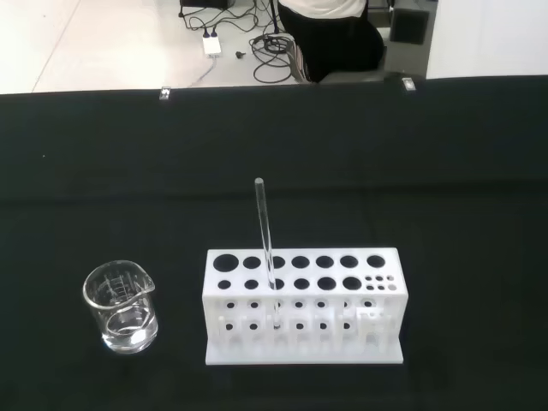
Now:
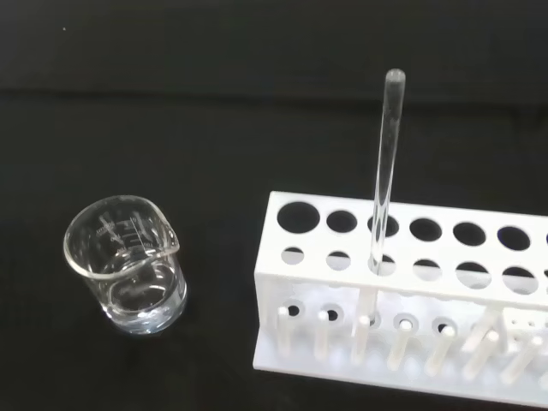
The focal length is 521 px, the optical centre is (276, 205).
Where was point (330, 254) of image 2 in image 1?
[246, 282]
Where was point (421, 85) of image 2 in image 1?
[303, 177]
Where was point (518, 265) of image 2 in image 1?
[351, 275]
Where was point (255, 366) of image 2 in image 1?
[207, 363]
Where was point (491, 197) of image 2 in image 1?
[349, 245]
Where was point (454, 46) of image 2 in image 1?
[323, 150]
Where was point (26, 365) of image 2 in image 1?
[53, 382]
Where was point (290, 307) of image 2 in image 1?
[227, 326]
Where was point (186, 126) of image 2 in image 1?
[144, 218]
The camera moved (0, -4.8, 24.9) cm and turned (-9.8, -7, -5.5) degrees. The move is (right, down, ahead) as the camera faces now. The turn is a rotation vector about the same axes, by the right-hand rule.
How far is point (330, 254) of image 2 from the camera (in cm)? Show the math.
In image 1: (246, 282)
Lens distortion: small
Corrected for the turn = (246, 282) rotated by (9.8, 7, 5.5) degrees = (307, 192)
Shift in y = 192 - 254 = -62 px
Pixels from centre = 192 - 205 = -13 px
Depth = (focal length * move down - pixels from centre * move ahead) / shift = (521 * (-4.8) - (-13) * 24.9) / (-62) = (-2500.8 - (-323.7)) / (-62) = -2177.1 / (-62) = 35.1 cm
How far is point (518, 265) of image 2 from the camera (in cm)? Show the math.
In image 1: (351, 275)
Lens distortion: small
Corrected for the turn = (351, 275) rotated by (9.8, 7, 5.5) degrees = (414, 196)
Shift in x = 414 - 518 = -104 px
Pixels from centre = 414 - 276 = 138 px
Depth = (focal length * move right - pixels from centre * move ahead) / shift = (521 * 0 - 138 * 24.9) / (-104) = (0 - 3436.2) / (-104) = -3436.2 / (-104) = 33.0 cm
